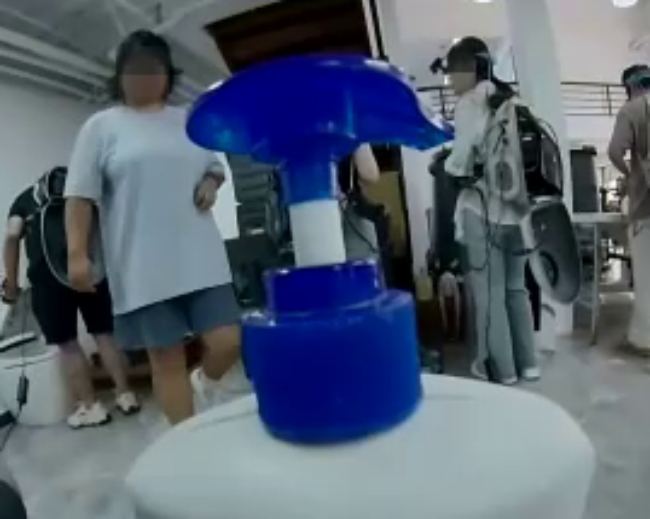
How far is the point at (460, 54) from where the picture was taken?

1.64 meters.

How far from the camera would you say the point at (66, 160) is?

3.00 meters.

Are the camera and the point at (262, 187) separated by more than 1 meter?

Yep.

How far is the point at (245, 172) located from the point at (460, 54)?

1.76 meters.

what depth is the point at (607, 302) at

2.74 meters.

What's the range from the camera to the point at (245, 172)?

2.88 meters.

